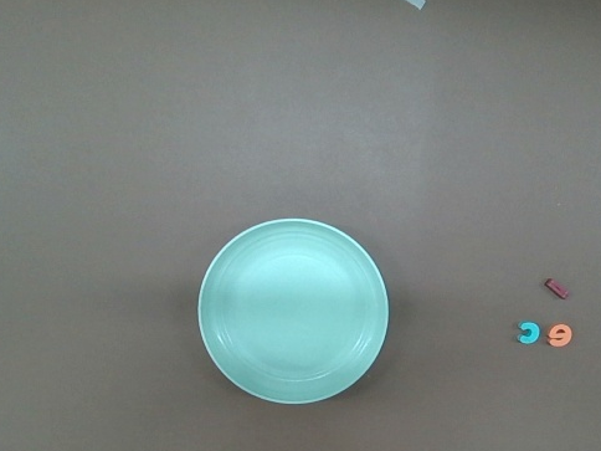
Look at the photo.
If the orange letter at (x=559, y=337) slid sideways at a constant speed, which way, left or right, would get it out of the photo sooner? right
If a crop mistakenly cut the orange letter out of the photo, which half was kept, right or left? left
